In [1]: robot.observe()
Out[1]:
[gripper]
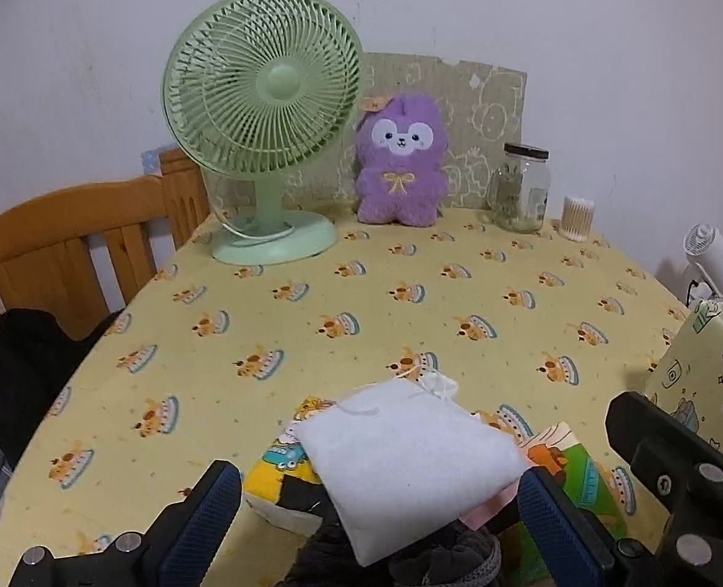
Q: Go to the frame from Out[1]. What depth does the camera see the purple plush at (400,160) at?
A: Its depth is about 53.2 cm.
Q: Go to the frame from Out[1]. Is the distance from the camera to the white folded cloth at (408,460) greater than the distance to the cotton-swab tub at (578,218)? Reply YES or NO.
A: NO
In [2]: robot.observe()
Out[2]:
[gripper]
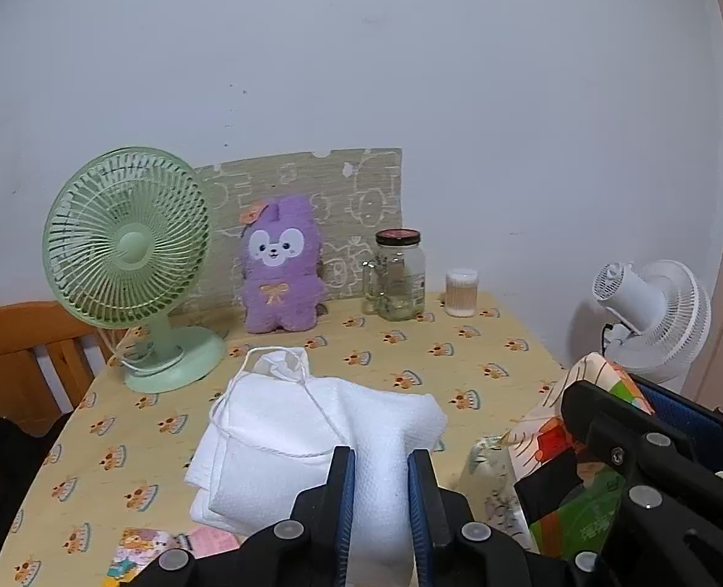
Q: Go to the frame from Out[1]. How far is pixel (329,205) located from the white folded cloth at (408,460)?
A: Close to 56.1 cm.
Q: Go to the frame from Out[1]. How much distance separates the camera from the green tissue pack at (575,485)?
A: Roughly 12.4 cm.
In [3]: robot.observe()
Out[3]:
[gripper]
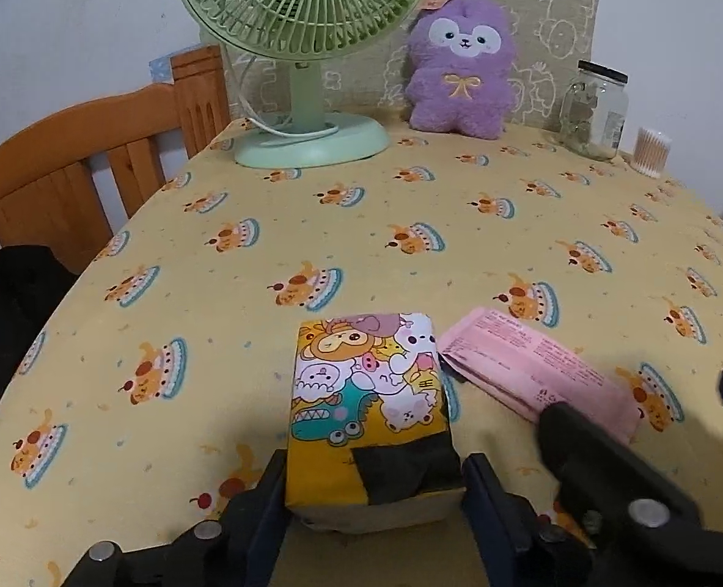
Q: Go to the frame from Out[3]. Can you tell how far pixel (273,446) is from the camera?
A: It's roughly 12.7 cm from the lens.
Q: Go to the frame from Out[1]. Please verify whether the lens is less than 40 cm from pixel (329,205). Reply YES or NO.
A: NO
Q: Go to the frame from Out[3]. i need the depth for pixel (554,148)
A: Maybe 44.7 cm.
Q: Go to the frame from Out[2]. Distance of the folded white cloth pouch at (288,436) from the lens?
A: It's about 11.9 cm away.
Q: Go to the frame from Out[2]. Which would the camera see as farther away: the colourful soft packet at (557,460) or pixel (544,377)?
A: Pixel (544,377) is more distant.
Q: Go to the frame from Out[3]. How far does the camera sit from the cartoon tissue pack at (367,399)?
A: The camera is 11.3 cm from the cartoon tissue pack at (367,399).
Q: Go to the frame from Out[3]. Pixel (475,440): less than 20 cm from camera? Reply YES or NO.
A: YES
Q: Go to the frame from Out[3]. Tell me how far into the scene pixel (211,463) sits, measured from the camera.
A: Close to 12.1 cm.
